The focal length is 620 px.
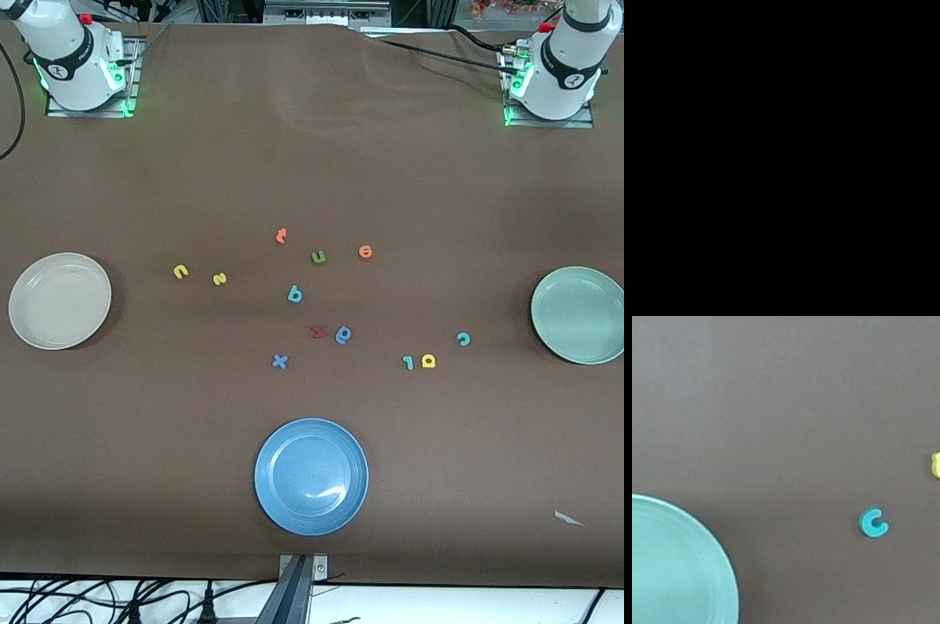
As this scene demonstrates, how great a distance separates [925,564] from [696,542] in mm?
210

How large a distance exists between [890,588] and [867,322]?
234 mm

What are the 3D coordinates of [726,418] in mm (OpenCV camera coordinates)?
(-52, -44, 527)

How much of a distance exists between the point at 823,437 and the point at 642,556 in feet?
0.613

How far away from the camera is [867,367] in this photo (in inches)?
21.83

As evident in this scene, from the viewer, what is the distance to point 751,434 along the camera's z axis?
53.4 centimetres

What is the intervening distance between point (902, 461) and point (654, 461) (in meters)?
0.217

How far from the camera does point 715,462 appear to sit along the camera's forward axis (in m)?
0.528

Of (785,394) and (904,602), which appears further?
(904,602)

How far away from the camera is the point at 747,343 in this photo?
526 millimetres

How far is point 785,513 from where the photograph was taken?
1.794 feet

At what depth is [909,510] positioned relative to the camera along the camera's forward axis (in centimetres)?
57.5

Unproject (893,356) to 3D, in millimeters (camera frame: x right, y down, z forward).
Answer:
(88, -96, 559)

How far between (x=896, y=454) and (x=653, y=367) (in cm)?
22.5

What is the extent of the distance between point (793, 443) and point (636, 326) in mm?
166

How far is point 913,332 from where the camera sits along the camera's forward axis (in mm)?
562

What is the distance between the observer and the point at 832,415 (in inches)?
21.67

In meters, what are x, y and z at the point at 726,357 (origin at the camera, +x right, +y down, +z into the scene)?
(-0.051, -0.094, 0.523)

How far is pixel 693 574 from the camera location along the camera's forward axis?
1.728 feet
